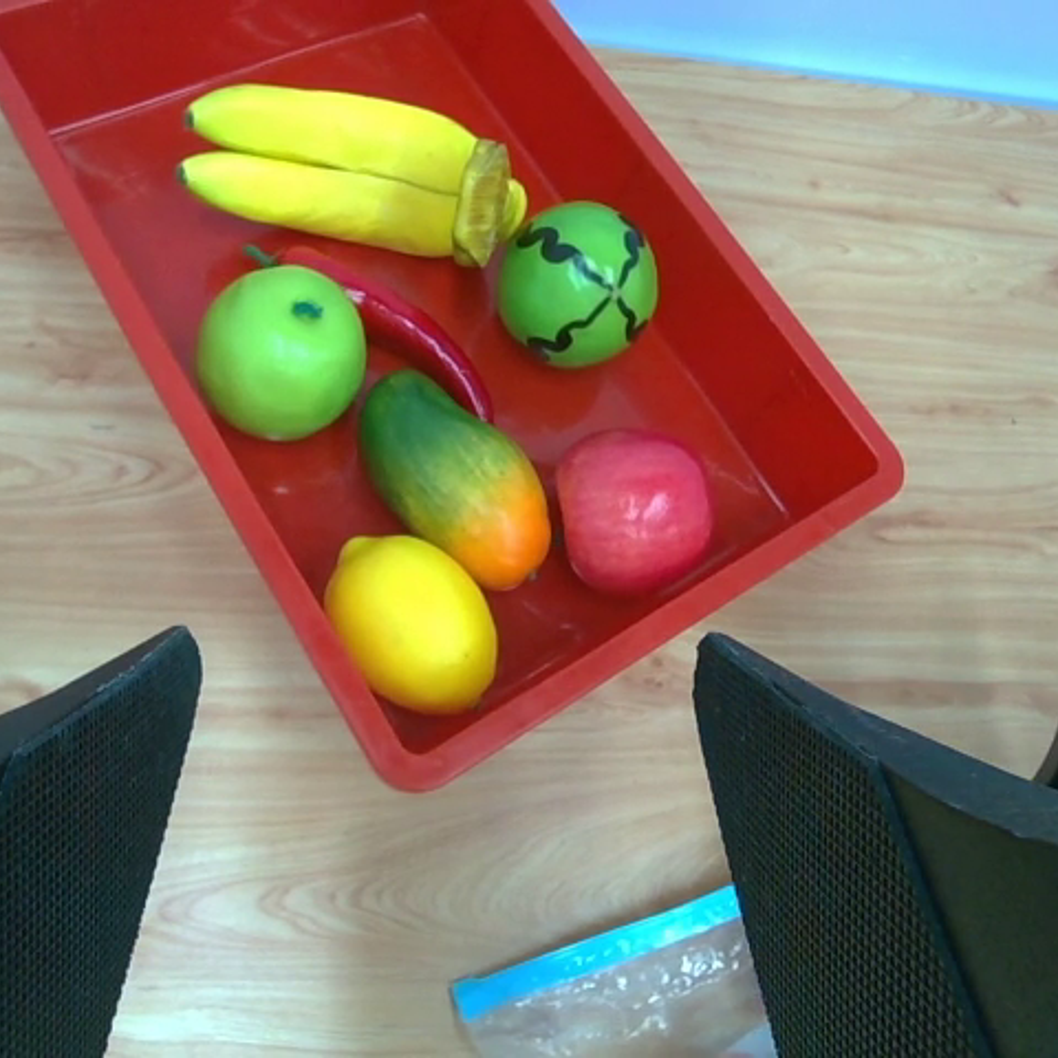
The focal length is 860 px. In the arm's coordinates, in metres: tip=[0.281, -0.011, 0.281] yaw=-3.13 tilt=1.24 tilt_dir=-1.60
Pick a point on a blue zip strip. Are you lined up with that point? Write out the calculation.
Blue zip strip: pixel (556, 968)
Where the gripper would land if it went straight down: (376, 775)
Gap right in the picture ≈ 0.087 m
Gap up in the picture ≈ -0.075 m
Picture right, in the arm's axes = (cos(yaw), sin(yaw)) = (cos(-3.13), sin(-3.13)) = (-1.000, -0.012)
Picture up, in the arm's axes = (-sin(yaw), cos(yaw)) = (0.012, -1.000)
Move = gap right × picture right + gap up × picture up = 0.087 × (-1.000, -0.012) + (-0.075) × (0.012, -1.000) = (-0.088, 0.074) m
Goal = tip + move = (0.281, -0.011) + (-0.088, 0.074) = (0.193, 0.063) m
Distance to move = √((-0.088)² + 0.074²) = 0.115 m
Lined up (within 0.02 m)? 0.115 ≥ 0.02, so no
